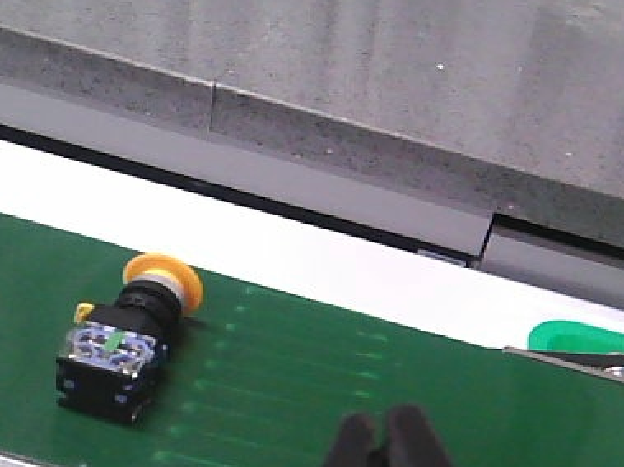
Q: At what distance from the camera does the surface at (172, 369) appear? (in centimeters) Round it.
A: Roughly 38 centimeters from the viewpoint.
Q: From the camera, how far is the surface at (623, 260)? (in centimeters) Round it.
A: Around 60 centimeters.
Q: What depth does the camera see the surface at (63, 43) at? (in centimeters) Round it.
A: About 61 centimeters from the camera.
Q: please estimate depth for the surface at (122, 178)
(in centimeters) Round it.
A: I'd say 64 centimeters.
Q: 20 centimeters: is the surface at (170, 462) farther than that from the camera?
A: yes
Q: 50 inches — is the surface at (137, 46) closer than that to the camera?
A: yes
